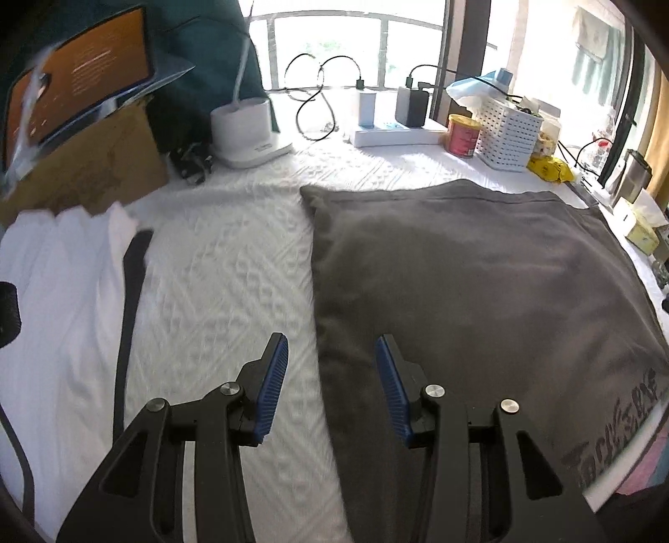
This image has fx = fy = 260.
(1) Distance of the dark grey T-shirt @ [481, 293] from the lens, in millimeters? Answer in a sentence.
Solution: The distance from the camera to the dark grey T-shirt @ [481, 293] is 184 mm.
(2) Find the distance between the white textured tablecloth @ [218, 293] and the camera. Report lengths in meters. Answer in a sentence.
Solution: The distance from the camera to the white textured tablecloth @ [218, 293] is 0.186 m.
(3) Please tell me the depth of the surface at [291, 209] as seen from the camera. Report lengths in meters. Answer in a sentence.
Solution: The distance between the lens and the surface at [291, 209] is 0.248 m.
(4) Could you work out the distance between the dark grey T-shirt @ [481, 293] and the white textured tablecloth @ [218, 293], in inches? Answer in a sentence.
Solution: A string stretched from the dark grey T-shirt @ [481, 293] to the white textured tablecloth @ [218, 293] would measure 8.3 in.
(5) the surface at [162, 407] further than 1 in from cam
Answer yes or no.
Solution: Yes.
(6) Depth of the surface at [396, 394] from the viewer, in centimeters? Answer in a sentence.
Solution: From the viewpoint of this photo, the surface at [396, 394] is 7.8 cm away.
